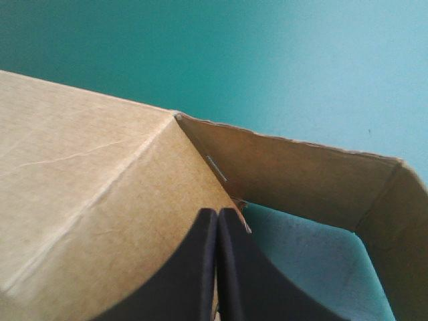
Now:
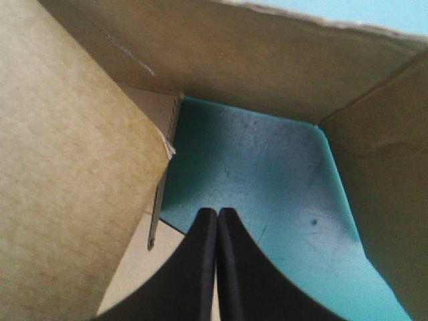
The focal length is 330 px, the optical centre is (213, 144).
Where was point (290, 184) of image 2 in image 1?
[327, 283]
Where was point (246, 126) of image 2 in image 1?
[290, 227]
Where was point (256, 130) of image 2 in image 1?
[298, 231]
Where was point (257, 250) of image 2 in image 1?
on the gripper
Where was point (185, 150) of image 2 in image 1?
hidden
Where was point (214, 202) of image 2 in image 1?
hidden
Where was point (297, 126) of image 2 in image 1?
[332, 231]
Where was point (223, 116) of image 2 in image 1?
[271, 217]
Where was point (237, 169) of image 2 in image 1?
[281, 264]
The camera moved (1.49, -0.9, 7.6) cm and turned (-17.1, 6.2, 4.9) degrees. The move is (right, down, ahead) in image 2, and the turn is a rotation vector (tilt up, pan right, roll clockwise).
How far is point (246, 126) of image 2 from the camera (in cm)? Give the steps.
Match in image 1: (290, 227)
Lens distortion: small
Corrected for the turn = (290, 227) rotated by (17.1, -6.2, -4.9) degrees = (254, 121)
Parallax in x = 254 - 246 = 8 px, too small to triangulate
Estimated depth ≈ 25.2 cm
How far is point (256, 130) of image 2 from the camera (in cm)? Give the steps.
Match in image 1: (298, 231)
Lens distortion: small
Corrected for the turn = (298, 231) rotated by (17.1, -6.2, -4.9) degrees = (261, 124)
Parallax in y = 124 - 130 = -6 px, too small to triangulate
Estimated depth ≈ 25.1 cm
